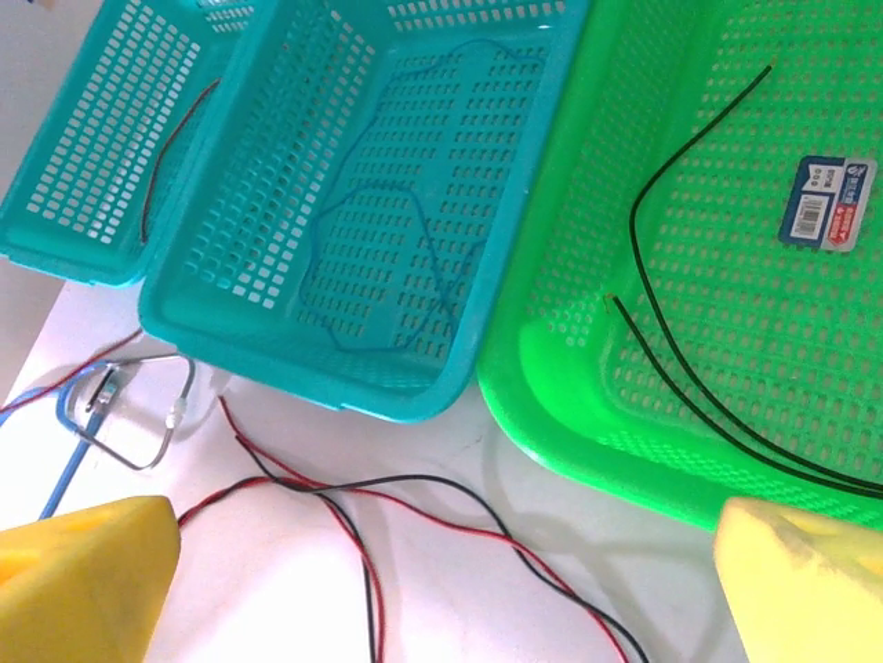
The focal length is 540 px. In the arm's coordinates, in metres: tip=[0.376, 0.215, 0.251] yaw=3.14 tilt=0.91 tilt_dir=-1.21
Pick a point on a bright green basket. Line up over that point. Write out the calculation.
Bright green basket: at (777, 323)
Where the gripper would land: (624, 535)
Error right in the image ≈ 0.092 m
Error up in the image ≈ 0.105 m
Image right, in the arm's axes = (cos(yaw), sin(yaw)) = (cos(3.14), sin(3.14)) = (-1.000, 0.002)
Image up, in the arm's axes = (-sin(yaw), cos(yaw)) = (-0.002, -1.000)
Move = error right × image right + error up × image up = 0.092 × (-1.000, 0.002) + 0.105 × (-0.002, -1.000) = (-0.092, -0.105) m
New position = tip + move = (0.376, 0.215) + (-0.092, -0.105) = (0.284, 0.110) m
Distance to move = √((-0.092)² + (-0.105)²) = 0.140 m
Lined up already (within 0.02 m)? 0.140 ≥ 0.02, so no
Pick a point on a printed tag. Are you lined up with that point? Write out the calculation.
Printed tag: at (832, 187)
Where the gripper would land: (624, 535)
Error right in the image ≈ 0.132 m
Error up in the image ≈ 0.177 m
Image right, in the arm's axes = (cos(yaw), sin(yaw)) = (cos(3.14), sin(3.14)) = (-1.000, 0.002)
Image up, in the arm's axes = (-sin(yaw), cos(yaw)) = (-0.002, -1.000)
Move = error right × image right + error up × image up = 0.132 × (-1.000, 0.002) + 0.177 × (-0.002, -1.000) = (-0.132, -0.177) m
New position = tip + move = (0.376, 0.215) + (-0.132, -0.177) = (0.244, 0.038) m
Distance to move = √((-0.132)² + (-0.177)²) = 0.221 m
Lined up (within 0.02 m)? 0.221 ≥ 0.02, so no
